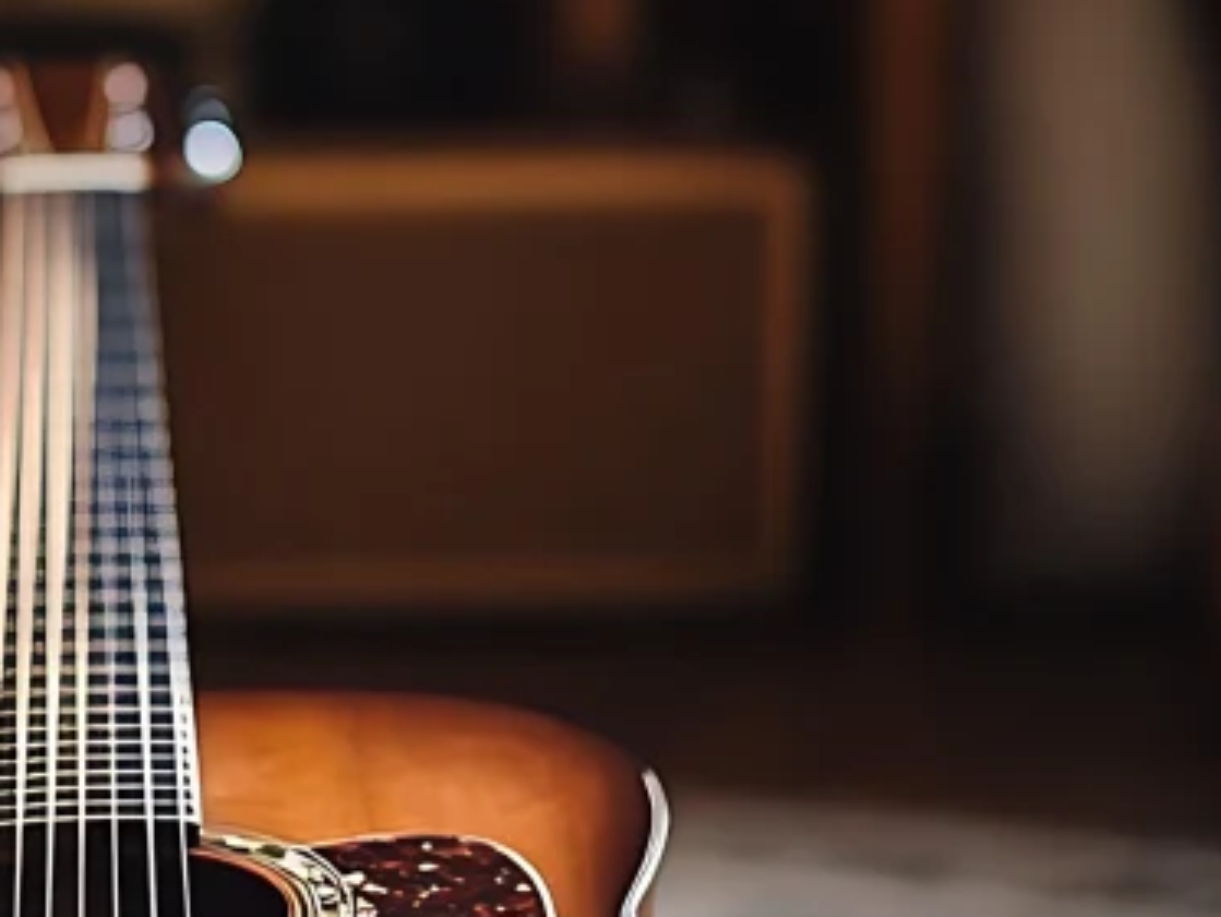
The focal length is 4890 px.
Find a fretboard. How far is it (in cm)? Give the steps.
Location: (80, 519)
Opposite edges: (73, 158), (80, 820)
Apparent span = √((80 - 73)² + (820 - 158)²) = 662 px
Physical span ≈ 18.6 cm
Depth = focal length × physical span / apparent span = 4890 × 18.6 / 662 = 137.4 cm
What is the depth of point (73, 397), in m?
1.453
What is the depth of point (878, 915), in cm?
170.6
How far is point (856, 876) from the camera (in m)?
1.759
